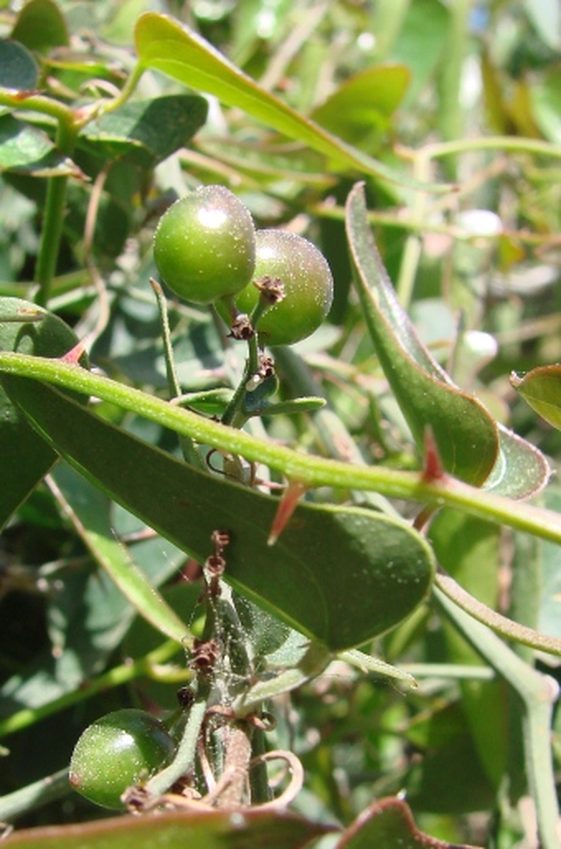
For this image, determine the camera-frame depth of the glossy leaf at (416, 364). 0.094 meters
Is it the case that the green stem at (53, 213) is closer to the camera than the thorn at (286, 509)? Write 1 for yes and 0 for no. 0
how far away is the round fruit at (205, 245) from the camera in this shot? 0.091 meters
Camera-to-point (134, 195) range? 0.135 meters
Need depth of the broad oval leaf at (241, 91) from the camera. 0.109 meters
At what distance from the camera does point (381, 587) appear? 0.080 meters
